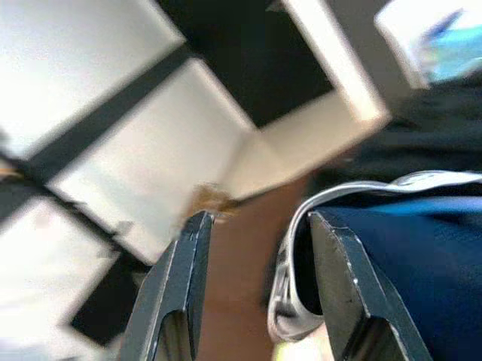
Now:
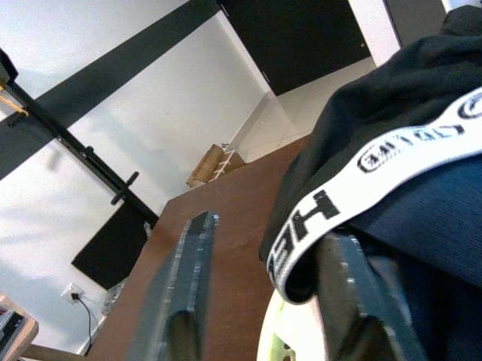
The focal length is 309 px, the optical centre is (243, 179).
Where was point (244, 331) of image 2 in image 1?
out of view
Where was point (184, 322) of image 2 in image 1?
on the gripper
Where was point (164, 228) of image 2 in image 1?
hidden
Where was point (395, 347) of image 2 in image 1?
on the gripper
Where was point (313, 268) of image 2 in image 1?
on the gripper
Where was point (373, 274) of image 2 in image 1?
on the gripper
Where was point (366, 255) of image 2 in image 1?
on the gripper
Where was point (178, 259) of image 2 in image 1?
on the gripper
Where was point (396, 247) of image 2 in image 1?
on the gripper
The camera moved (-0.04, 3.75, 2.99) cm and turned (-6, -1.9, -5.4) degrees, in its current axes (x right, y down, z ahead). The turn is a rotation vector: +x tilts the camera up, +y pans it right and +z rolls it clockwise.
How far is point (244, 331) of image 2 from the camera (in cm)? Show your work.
Match in image 1: out of view, so can't triangulate
Depth by eye ≈ 36.2 cm
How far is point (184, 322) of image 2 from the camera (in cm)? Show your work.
Match in image 1: it moves with the camera, so can't triangulate
Depth by eye ≈ 6.4 cm
